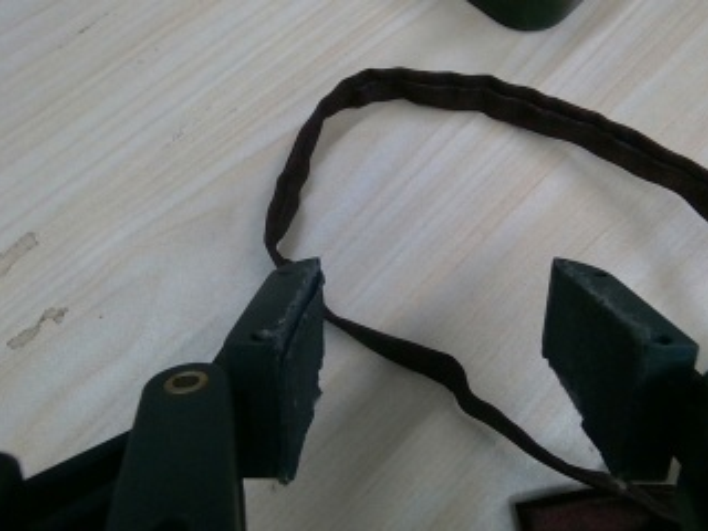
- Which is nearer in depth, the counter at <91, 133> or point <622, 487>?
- Point <622, 487>.
